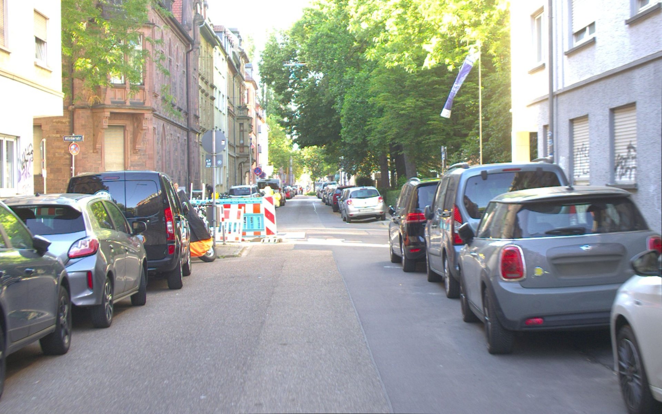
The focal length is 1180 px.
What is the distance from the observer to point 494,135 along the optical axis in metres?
50.0

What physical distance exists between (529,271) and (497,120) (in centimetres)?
4080

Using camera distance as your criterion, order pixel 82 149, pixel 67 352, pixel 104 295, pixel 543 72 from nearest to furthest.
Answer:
pixel 67 352
pixel 104 295
pixel 543 72
pixel 82 149

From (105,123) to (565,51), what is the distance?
1018 inches

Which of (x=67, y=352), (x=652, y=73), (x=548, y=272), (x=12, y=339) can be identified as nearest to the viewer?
(x=12, y=339)

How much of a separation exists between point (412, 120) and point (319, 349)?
1856 inches

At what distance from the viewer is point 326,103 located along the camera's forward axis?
79.2 metres

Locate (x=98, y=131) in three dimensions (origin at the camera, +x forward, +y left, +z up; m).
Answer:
(47.24, 9.23, 2.83)

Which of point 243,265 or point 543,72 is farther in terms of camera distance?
point 543,72

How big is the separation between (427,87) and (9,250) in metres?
49.1

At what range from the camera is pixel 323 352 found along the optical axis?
1072 cm

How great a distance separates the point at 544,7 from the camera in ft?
92.7

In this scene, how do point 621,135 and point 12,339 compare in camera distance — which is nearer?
point 12,339

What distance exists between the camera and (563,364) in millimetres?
10027

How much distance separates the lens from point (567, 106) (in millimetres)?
25712

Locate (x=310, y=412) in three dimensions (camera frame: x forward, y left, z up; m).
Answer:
(7.82, 0.12, -1.38)

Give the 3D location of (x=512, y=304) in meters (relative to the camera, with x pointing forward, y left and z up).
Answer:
(10.13, -1.58, -0.87)

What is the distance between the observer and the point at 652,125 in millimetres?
19147

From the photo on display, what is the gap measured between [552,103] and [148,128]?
24.6 meters

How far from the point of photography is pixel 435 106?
186 feet

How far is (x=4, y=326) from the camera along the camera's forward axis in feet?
28.3

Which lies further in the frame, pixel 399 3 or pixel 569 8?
pixel 399 3

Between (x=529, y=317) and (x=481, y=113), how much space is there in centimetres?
4664
